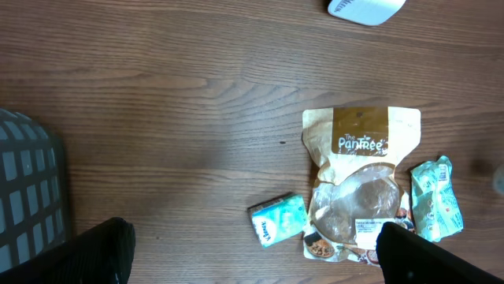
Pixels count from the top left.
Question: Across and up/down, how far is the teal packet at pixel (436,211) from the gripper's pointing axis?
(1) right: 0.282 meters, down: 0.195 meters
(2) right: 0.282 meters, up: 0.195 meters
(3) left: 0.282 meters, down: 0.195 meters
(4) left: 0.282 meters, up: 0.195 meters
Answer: (1) right: 0.282 meters, down: 0.195 meters

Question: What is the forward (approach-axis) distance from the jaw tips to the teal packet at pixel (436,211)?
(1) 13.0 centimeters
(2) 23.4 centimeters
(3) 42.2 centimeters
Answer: (2) 23.4 centimeters

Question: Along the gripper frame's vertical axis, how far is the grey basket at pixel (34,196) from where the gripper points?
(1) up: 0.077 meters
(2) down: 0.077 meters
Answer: (2) down: 0.077 meters

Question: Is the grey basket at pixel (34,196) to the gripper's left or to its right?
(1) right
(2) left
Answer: (2) left

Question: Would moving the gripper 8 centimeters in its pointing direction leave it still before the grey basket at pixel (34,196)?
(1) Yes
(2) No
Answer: (1) Yes

